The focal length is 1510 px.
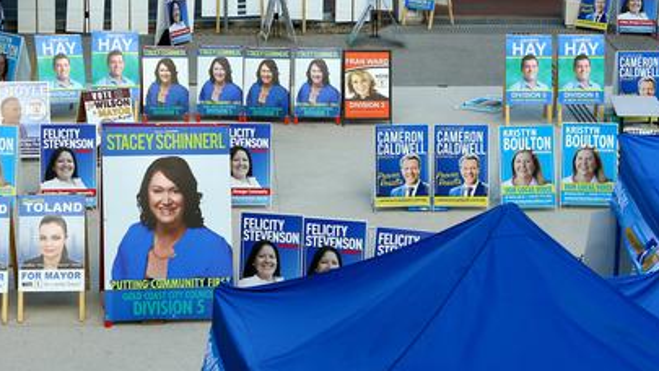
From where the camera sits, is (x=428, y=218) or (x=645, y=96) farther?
(x=645, y=96)

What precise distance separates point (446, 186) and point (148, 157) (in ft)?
13.1

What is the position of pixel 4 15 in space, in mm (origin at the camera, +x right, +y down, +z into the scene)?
(-5369, -2806, 24865)

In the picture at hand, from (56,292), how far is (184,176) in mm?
1594

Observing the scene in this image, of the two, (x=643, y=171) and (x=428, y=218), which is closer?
(x=643, y=171)

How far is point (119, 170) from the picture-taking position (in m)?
11.9

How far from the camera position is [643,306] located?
8119 mm

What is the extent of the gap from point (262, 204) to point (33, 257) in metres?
3.30

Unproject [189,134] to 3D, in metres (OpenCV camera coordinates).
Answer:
(-1.10, -0.40, 11.87)

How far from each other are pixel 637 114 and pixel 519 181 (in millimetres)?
2370

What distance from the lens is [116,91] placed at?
54.7 feet

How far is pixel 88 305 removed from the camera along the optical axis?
12.6 metres

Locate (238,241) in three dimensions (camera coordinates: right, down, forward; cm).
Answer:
(-83, 51, 1377)

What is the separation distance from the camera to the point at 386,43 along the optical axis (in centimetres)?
2310

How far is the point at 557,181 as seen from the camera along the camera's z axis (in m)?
15.1

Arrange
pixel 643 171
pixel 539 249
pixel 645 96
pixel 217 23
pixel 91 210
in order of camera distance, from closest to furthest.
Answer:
pixel 539 249
pixel 643 171
pixel 91 210
pixel 645 96
pixel 217 23

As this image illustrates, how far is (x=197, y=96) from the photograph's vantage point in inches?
718

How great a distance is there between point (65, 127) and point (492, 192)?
4454 mm

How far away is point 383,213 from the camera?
14949mm

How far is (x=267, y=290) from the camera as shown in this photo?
27.2 feet

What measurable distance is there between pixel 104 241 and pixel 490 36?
1269 cm

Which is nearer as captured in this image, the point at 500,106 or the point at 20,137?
the point at 20,137

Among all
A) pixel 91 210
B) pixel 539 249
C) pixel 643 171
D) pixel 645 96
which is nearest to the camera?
pixel 539 249
